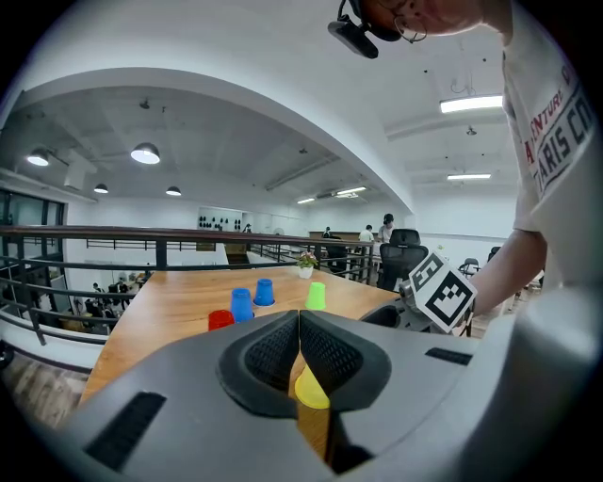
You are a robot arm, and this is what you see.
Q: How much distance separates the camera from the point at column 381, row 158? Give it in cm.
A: about 227.9 centimetres
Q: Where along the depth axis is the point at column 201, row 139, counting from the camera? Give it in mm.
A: about 2779 millimetres
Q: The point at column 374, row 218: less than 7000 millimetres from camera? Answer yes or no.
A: yes
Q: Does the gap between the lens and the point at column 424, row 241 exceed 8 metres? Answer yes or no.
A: no
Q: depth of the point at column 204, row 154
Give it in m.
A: about 3.454 metres
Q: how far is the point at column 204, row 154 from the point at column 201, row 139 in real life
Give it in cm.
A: about 74.7 centimetres
